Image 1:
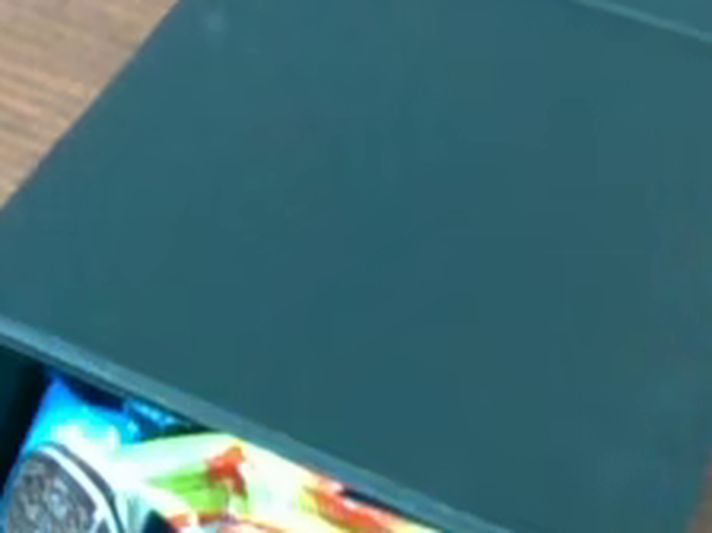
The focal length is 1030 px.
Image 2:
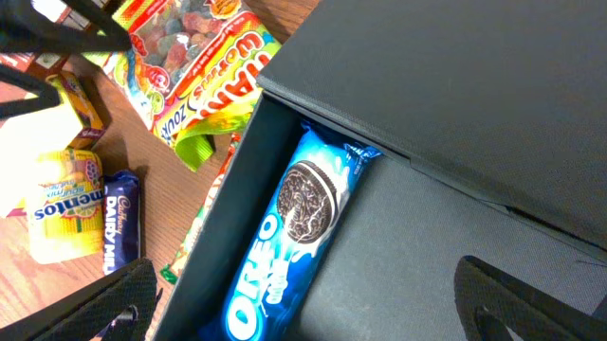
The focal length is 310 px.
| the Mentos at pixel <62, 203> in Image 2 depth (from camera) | 9.9 inches |
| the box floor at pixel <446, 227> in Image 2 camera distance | 7.4 inches |
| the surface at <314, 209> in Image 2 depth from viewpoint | 7.2 inches |
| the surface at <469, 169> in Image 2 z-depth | 4.7 inches |
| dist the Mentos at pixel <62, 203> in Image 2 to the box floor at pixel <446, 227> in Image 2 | 11.6 inches |
